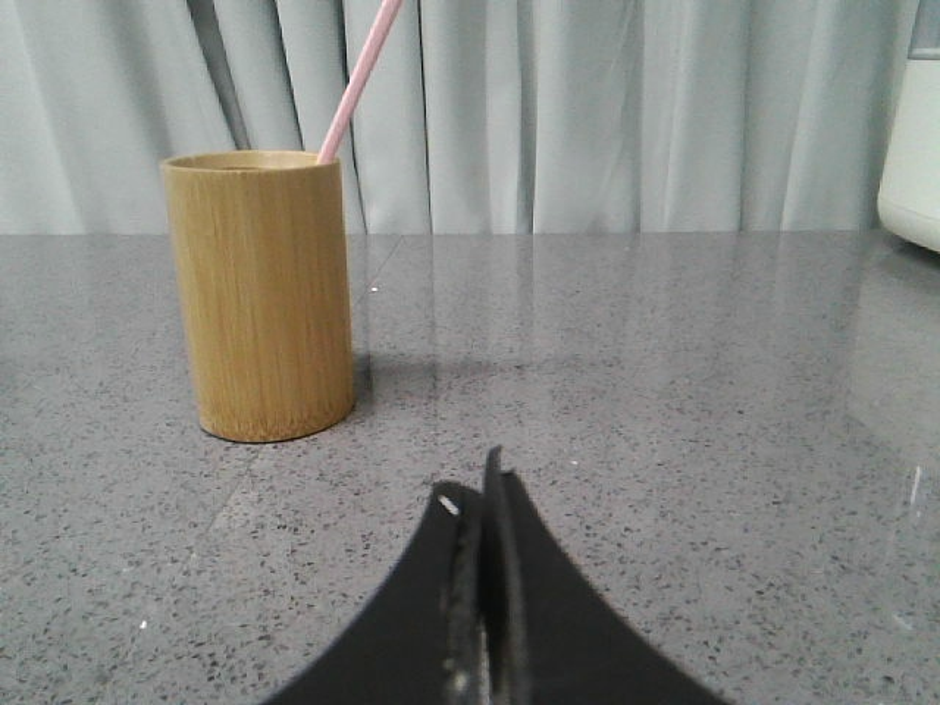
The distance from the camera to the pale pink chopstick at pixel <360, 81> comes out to 33.0 cm.
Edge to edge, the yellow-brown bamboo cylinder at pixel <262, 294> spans 7.8 cm.
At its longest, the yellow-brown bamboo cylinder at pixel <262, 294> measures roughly 15.0 cm.
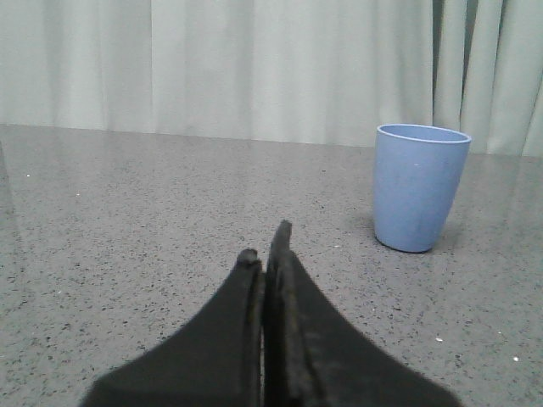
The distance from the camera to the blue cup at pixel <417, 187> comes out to 34.8 cm.
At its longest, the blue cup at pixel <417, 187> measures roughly 12.2 cm.
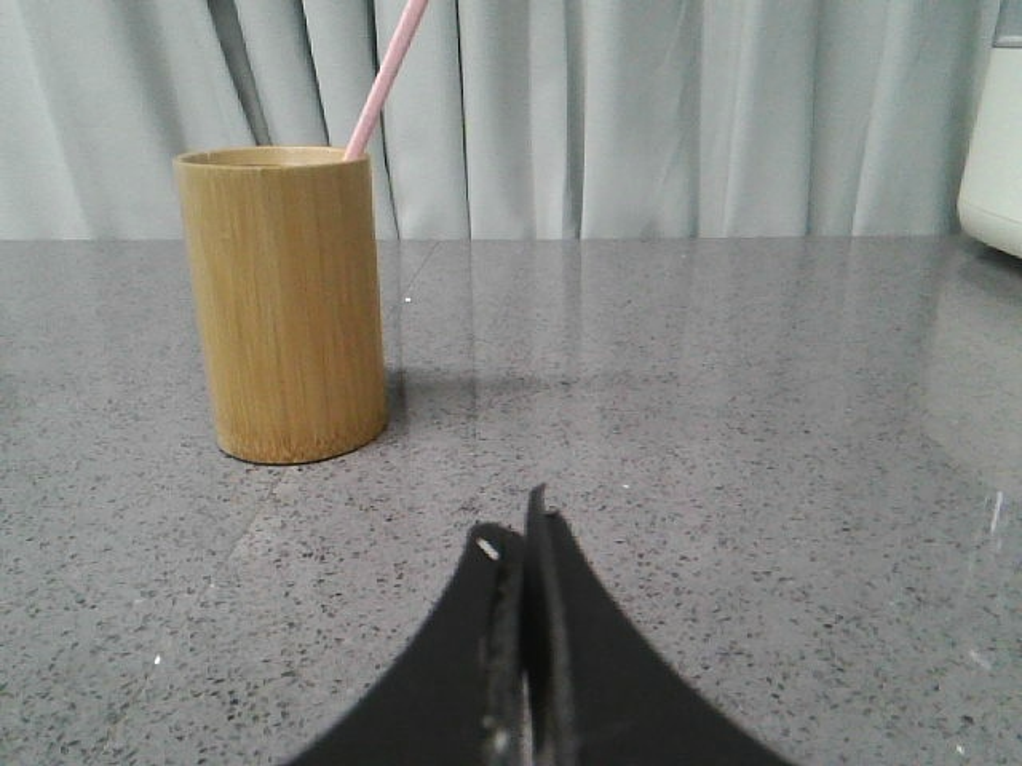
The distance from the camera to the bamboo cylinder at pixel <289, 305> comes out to 32.4 cm.
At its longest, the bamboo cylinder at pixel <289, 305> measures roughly 14.9 cm.
